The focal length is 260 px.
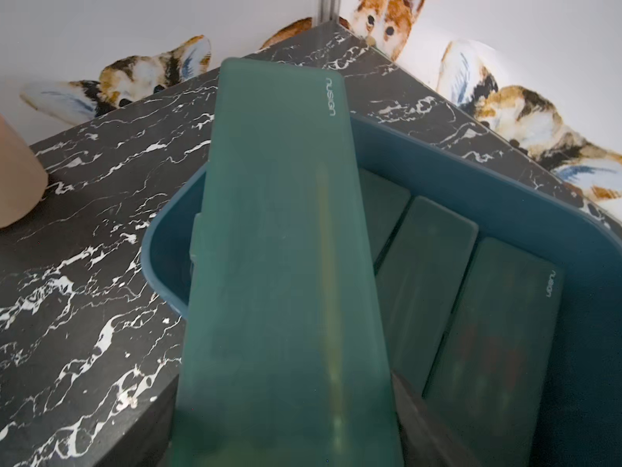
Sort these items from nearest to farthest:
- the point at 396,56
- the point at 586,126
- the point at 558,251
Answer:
the point at 558,251, the point at 586,126, the point at 396,56

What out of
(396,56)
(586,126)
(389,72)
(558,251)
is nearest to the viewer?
(558,251)

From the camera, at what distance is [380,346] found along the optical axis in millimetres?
92

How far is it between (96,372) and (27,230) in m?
0.196

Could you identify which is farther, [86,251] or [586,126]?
[586,126]

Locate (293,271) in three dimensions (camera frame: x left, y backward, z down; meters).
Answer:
(0.007, -0.097, 0.013)

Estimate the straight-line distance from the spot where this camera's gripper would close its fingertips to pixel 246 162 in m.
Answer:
0.088

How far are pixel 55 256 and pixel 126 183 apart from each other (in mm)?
110

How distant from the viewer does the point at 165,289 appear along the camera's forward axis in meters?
0.186

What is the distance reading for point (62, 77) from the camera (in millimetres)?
363

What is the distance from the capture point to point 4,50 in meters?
0.311

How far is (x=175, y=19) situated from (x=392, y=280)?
1.577 feet

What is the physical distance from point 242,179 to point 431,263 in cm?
20.1

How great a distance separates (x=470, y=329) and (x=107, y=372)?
0.320 m

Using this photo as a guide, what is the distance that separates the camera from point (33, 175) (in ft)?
0.959

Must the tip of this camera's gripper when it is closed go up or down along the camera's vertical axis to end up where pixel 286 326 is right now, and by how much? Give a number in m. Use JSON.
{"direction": "up", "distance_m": 0.023}

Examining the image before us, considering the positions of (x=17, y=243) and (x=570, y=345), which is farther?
(x=17, y=243)

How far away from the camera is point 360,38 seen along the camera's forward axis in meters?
0.501

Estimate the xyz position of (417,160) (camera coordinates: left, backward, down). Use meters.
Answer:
(-0.107, -0.275, -0.069)

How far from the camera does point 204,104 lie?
39.6cm

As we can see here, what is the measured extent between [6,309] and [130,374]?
15.7 centimetres

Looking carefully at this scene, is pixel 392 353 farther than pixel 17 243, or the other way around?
pixel 17 243

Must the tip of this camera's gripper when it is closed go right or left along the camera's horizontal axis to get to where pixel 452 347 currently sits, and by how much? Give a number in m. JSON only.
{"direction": "right", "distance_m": 0.119}

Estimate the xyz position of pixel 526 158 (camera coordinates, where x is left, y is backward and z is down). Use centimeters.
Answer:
(-28.3, -36.8, -9.2)

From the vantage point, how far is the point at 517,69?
0.368 metres

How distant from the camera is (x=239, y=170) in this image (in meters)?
0.114

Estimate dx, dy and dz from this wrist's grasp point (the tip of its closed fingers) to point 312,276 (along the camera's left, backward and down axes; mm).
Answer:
(-7, -3, -37)
